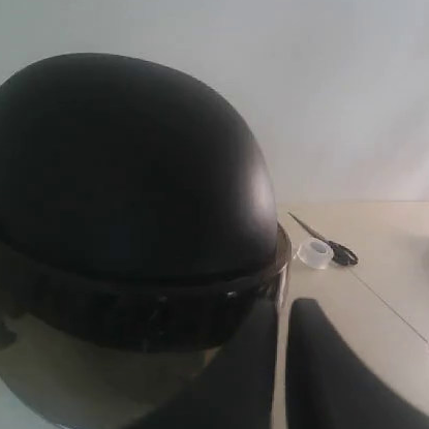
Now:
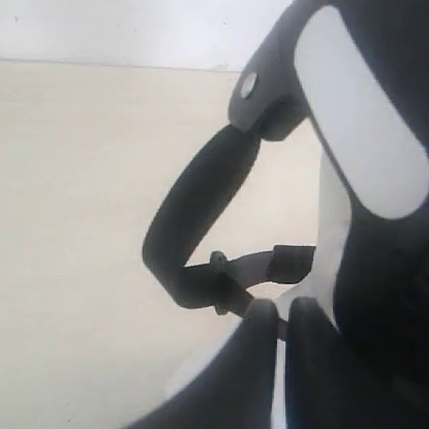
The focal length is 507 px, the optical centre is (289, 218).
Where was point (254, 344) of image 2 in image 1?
on the gripper
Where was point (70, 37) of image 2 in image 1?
out of view
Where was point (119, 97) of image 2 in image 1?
out of view
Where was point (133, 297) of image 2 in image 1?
out of view
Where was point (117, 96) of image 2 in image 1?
out of view
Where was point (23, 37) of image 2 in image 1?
out of view
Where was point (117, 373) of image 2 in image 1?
out of view
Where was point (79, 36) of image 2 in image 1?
out of view
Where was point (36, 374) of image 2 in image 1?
out of view
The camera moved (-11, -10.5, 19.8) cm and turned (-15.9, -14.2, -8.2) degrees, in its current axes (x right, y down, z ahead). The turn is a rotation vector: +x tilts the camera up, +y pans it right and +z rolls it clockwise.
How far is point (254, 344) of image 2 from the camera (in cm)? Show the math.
In image 1: it moves with the camera, so can't triangulate
Depth by eye ~ 9.1 cm
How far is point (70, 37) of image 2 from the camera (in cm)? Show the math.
In image 1: out of view, so can't triangulate
Depth by eye ~ 53.1 cm
